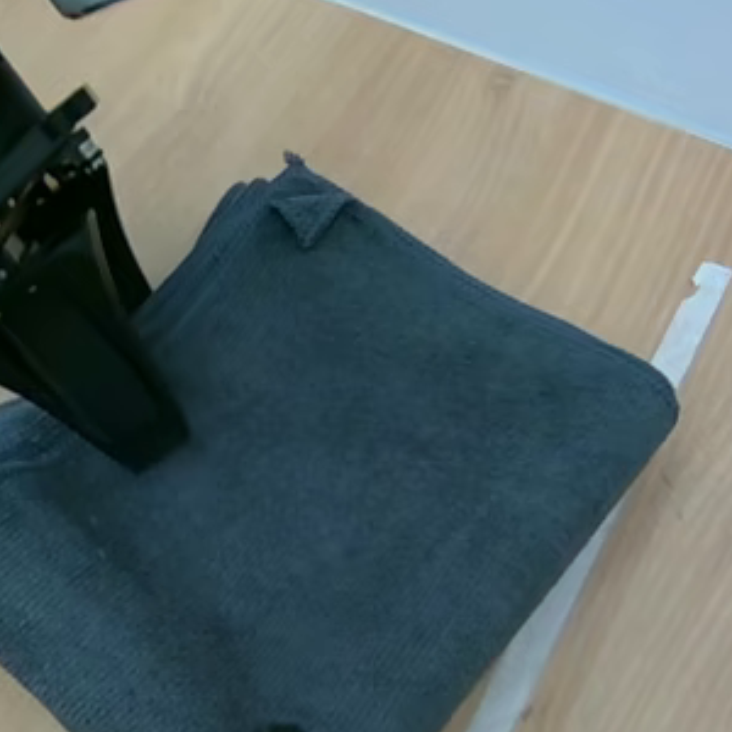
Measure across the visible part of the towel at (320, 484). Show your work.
Actual size ≈ 20.5 cm
Edge pixels: (58, 718), (521, 306)
Size in pixels = sqrt((521 - 58)^2 + (718 - 306)^2) = 620 px
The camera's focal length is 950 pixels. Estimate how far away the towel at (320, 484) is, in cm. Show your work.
Distance = focal length * actual size / size in pixels = 950 * 20.5 / 620 = 31.4 cm
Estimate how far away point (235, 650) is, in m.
0.29
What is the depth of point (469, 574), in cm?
29.0
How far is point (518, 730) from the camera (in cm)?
29.2
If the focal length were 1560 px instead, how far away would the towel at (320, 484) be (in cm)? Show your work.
Distance = focal length * actual size / size in pixels = 1560 * 20.5 / 620 = 51.6 cm
